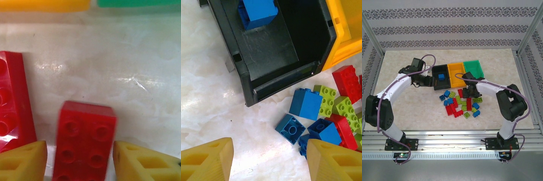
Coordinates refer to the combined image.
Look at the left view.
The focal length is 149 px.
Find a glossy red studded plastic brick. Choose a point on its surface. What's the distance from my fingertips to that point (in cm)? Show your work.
Where the fingertips would meet: at (80, 148), depth ≈ 9.3 cm
Glossy red studded plastic brick: at (86, 139), depth ≈ 8.0 cm
Forward = object depth - fingertip depth = 8.0 - 9.3 = -1.3 cm
Right of the fingertips ≈ 0.3 cm
Down from the fingertips ≈ -1.0 cm
Total distance = √(forward² + right² + down²) = √((-1.3)² + 0.3² + (-1.0)²) = 1.7 cm
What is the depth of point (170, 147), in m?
0.100
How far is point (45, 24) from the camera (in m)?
0.089
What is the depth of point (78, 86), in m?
0.096
